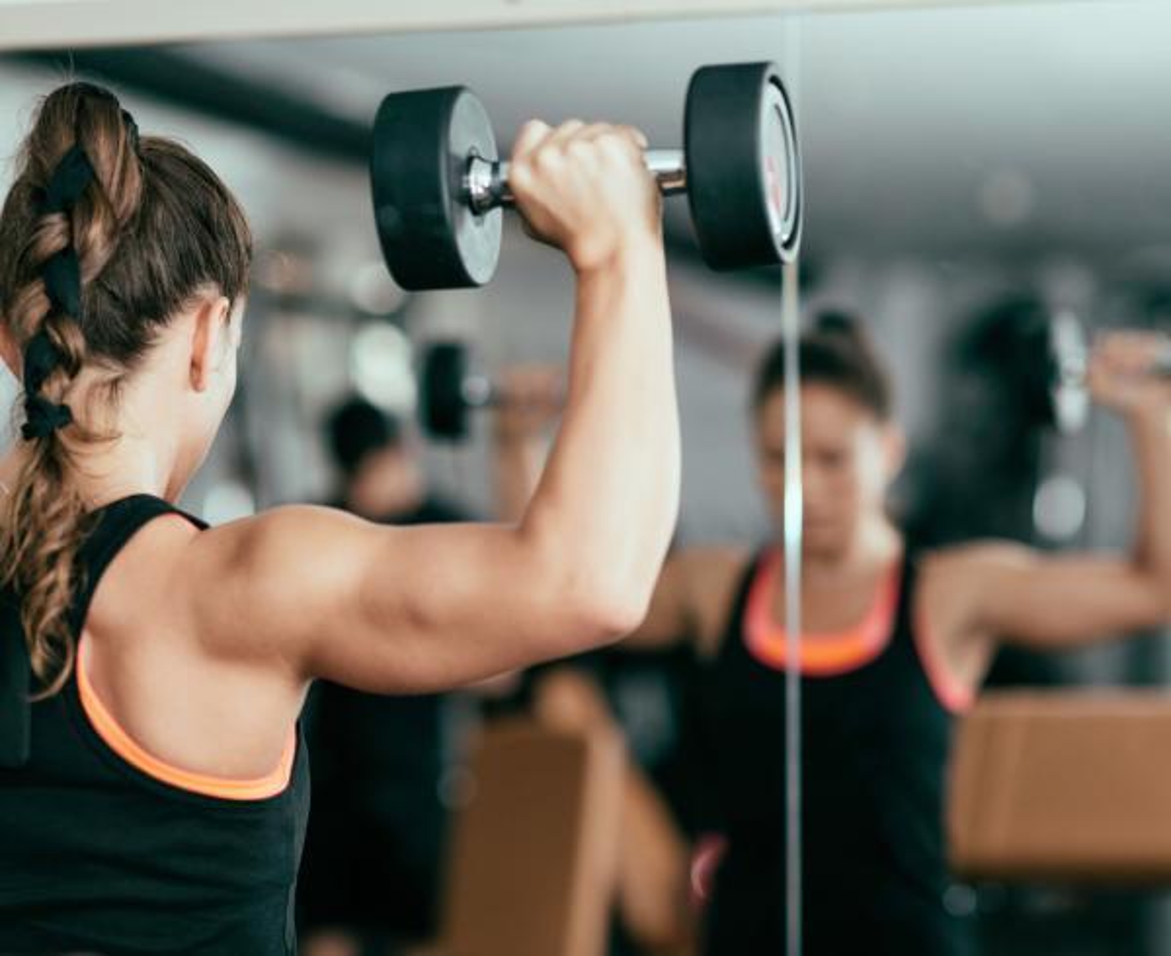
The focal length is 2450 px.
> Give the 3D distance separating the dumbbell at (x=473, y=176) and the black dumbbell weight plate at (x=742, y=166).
0.17 metres
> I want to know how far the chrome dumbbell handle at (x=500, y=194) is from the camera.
1.51 metres
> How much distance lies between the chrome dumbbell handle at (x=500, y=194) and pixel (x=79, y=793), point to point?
0.44 metres
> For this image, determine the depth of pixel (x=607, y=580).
1.34 metres
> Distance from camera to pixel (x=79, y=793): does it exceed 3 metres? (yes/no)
No
